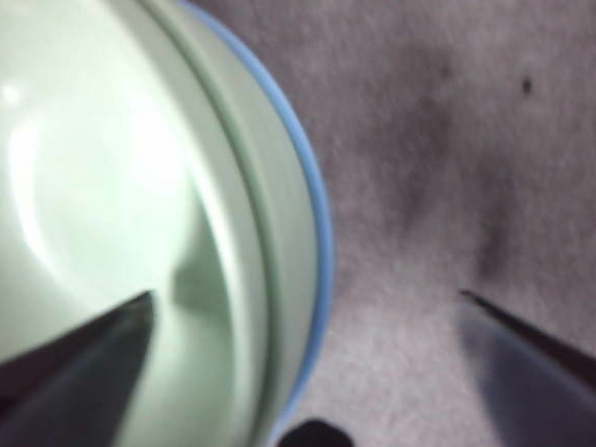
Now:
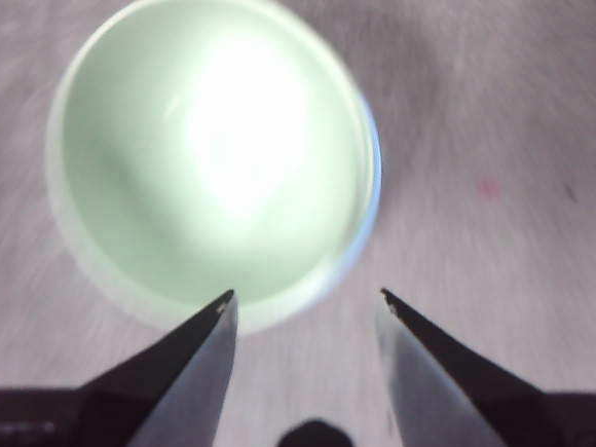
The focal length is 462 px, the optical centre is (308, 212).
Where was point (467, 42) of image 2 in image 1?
out of view
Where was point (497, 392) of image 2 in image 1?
on the gripper
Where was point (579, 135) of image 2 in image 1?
out of view
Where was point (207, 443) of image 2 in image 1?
on the gripper
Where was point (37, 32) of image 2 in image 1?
out of view
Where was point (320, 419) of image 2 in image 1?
out of view
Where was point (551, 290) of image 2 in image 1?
out of view
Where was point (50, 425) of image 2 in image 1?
on the gripper
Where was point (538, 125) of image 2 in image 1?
out of view
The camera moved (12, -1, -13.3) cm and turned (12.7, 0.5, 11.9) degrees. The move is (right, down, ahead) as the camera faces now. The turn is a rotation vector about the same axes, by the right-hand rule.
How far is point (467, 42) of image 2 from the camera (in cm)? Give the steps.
Match in image 1: out of view, so can't triangulate
Estimated depth ~ 24.2 cm
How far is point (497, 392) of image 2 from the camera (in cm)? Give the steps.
Match in image 1: it moves with the camera, so can't triangulate
Estimated depth ~ 8.0 cm
